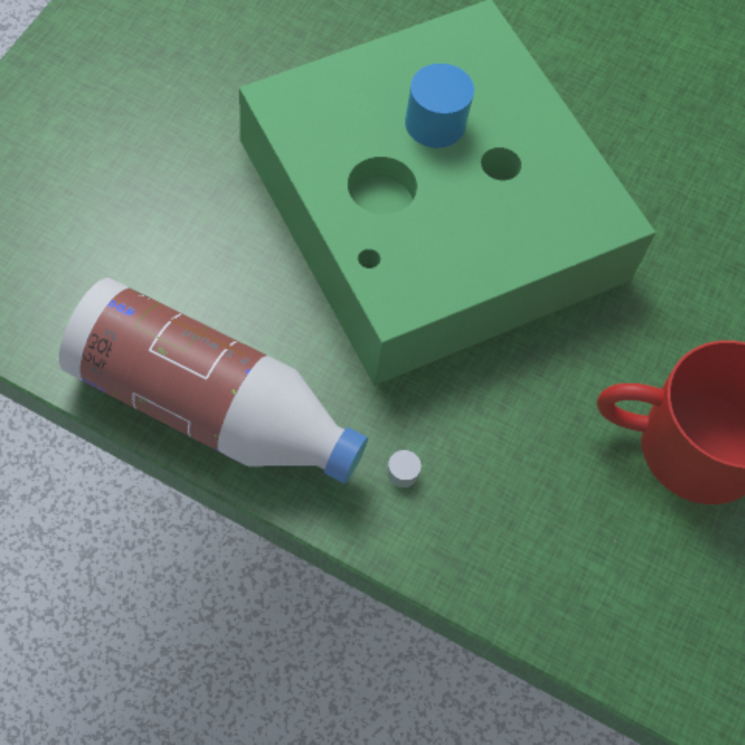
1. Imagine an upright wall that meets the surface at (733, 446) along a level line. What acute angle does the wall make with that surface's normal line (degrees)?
0
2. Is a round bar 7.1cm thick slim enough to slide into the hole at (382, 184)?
nope
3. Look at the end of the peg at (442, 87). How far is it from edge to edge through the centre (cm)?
3.9
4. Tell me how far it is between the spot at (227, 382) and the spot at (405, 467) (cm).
12.0
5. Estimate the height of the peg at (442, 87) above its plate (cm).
3.4
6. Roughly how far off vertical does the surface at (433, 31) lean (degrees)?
90
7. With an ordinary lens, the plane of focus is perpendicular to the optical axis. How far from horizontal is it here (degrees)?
27
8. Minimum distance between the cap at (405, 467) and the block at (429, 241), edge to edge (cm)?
5.1
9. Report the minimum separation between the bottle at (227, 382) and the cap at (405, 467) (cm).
1.8
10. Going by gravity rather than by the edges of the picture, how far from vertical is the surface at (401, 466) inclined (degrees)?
89
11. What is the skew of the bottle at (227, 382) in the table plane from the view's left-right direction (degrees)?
27
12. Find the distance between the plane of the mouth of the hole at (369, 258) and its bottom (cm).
1.8
